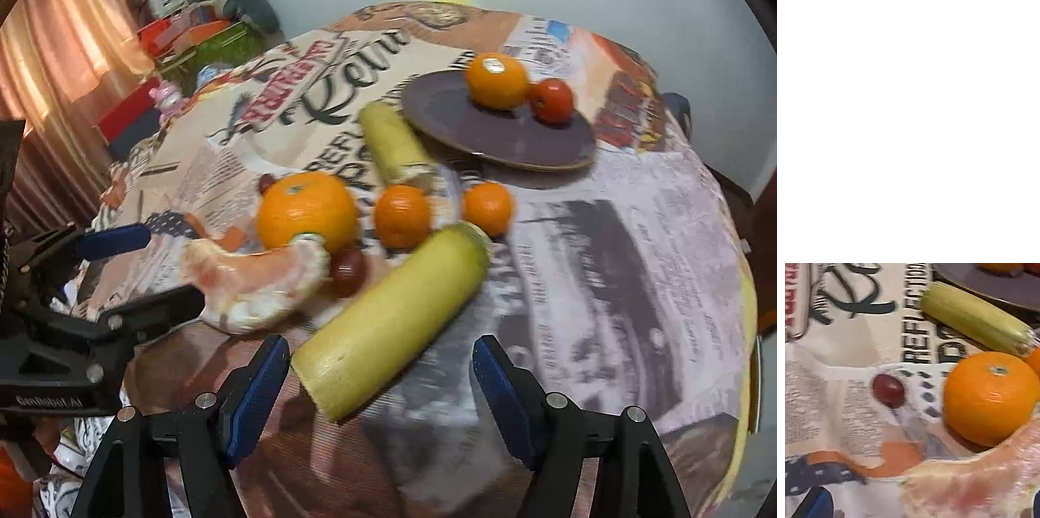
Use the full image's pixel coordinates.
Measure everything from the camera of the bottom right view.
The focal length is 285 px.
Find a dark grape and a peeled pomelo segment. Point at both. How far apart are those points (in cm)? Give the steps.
Dark grape: at (889, 390), depth ~ 19.2 cm
Peeled pomelo segment: at (980, 490), depth ~ 13.3 cm
Offset across the image ~ 7.5 cm
Depth offset = 19.2 - 13.3 = 5.9 cm
Straight-line distance = sqrt(offset across the image**2 + depth offset**2) = sqrt(7.5**2 + 5.9**2) = 9.5 cm
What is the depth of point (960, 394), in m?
0.161
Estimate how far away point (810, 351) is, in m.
0.219
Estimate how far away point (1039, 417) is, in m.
0.151
